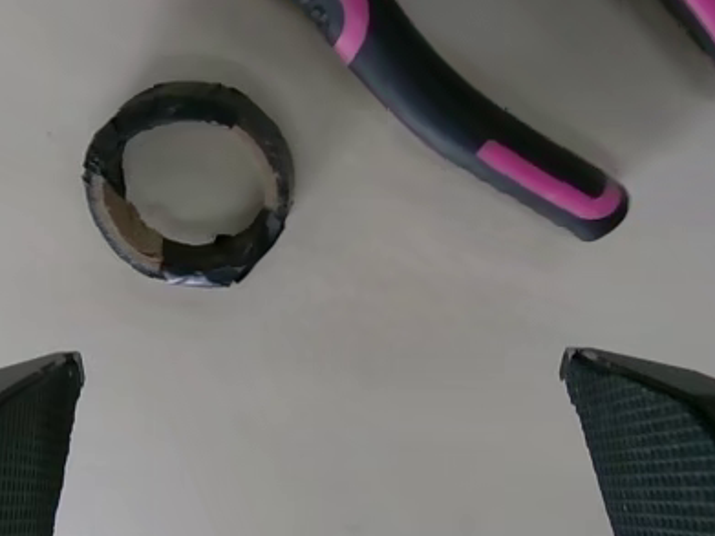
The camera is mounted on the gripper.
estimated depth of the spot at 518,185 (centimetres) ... 13.7
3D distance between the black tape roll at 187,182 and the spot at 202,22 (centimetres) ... 3.1
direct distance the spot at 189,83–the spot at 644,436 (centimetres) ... 10.2
